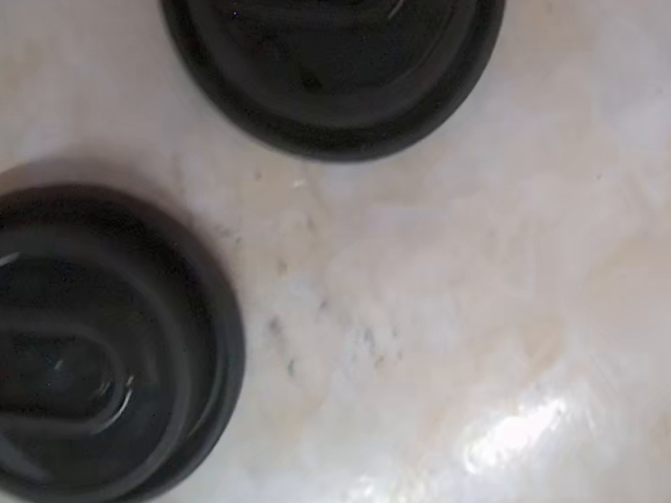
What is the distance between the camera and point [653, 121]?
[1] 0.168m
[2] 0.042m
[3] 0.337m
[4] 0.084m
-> 1
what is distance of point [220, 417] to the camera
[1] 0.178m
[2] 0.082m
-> 1
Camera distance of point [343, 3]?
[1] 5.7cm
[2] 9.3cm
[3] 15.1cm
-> 3
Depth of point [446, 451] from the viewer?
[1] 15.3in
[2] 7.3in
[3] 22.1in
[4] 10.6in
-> 2
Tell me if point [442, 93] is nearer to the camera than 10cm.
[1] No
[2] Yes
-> 1
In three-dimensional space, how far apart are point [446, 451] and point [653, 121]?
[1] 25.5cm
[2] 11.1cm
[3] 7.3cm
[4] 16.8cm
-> 2
